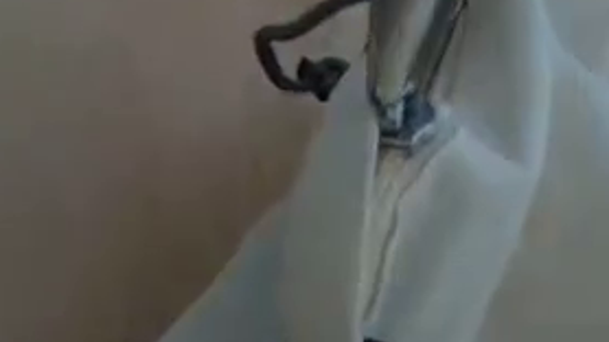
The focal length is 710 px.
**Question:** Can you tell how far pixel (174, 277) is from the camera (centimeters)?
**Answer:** approximately 20.7 cm

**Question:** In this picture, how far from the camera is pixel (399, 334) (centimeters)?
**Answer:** approximately 11.9 cm

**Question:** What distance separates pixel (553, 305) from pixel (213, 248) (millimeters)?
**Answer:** approximately 101 mm

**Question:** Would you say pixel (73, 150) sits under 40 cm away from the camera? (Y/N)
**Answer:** Y

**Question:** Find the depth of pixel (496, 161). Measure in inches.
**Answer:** approximately 5.3 in

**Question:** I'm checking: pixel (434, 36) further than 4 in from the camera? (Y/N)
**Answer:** Y

